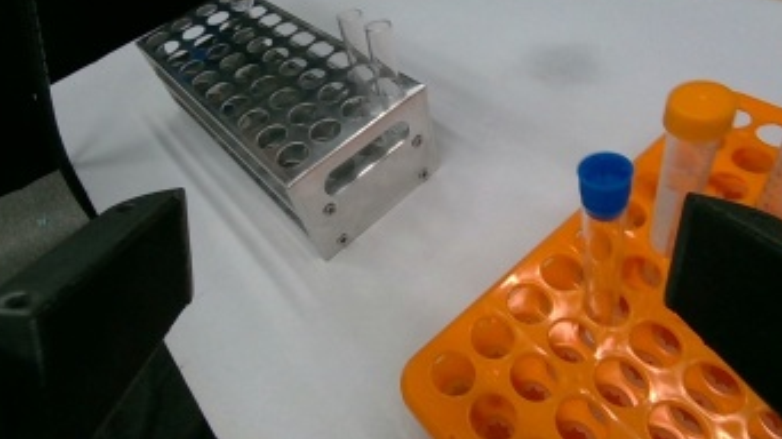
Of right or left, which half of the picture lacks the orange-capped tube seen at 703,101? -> left
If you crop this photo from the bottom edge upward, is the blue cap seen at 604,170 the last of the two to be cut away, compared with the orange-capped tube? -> no
